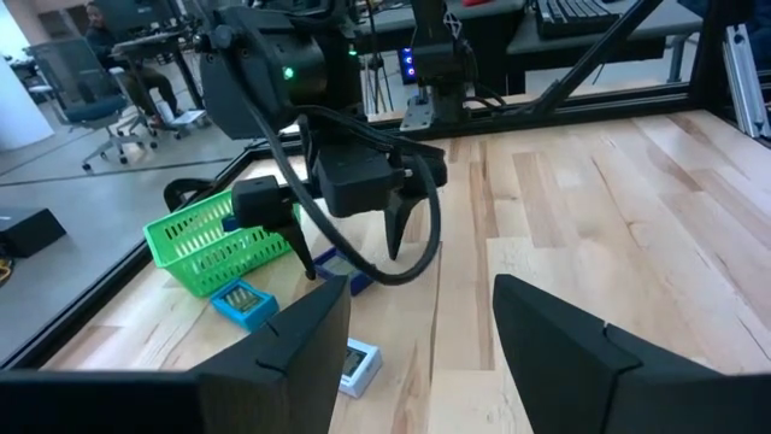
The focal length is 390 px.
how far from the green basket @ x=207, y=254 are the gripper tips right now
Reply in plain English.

Straight-line range from the fingertips to the green basket @ x=207, y=254: 326 mm.

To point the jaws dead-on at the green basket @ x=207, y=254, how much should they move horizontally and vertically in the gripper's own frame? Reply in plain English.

The sideways and vertical offset from the gripper's axis to the green basket @ x=207, y=254 is 187 mm left and 105 mm down.

